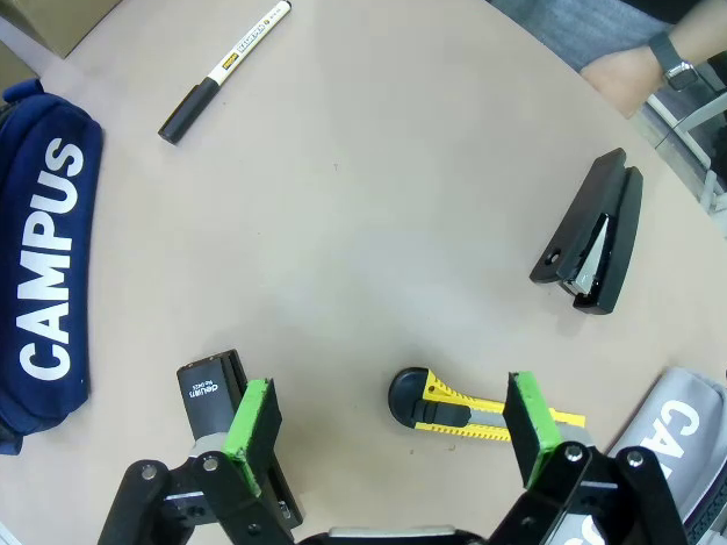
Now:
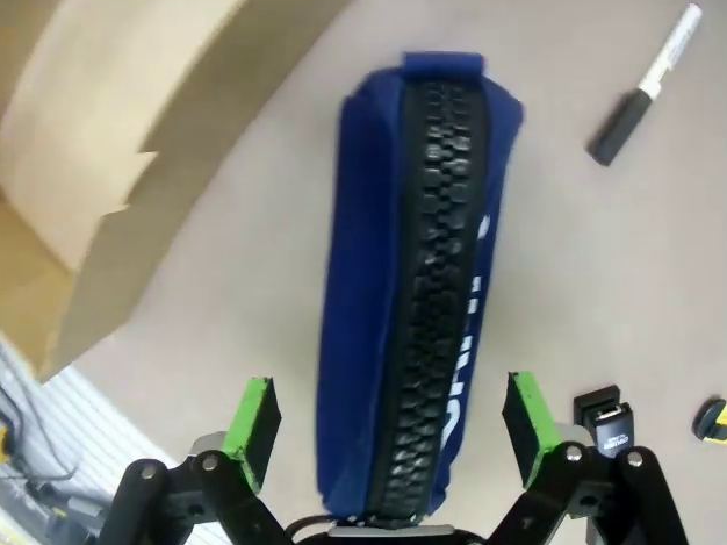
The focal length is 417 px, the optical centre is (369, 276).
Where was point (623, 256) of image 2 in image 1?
[206, 215]
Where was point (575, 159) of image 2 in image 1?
[157, 147]
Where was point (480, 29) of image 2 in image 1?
[105, 80]
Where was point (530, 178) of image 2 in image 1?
[123, 168]
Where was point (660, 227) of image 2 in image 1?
[244, 184]
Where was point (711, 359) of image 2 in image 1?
[372, 320]
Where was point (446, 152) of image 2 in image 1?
out of view
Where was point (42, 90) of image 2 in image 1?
out of view
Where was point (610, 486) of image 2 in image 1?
on the gripper
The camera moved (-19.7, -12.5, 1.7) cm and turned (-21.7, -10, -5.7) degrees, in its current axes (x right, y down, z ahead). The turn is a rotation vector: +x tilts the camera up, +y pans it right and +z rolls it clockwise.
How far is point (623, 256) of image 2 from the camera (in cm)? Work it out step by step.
Match in image 1: (206, 215)
Lens distortion: too large to triangulate
Depth by eye ≈ 21.0 cm
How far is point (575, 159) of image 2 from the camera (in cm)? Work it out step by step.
Match in image 1: (157, 147)
Lens distortion: too large to triangulate
Depth by eye ≈ 19.8 cm
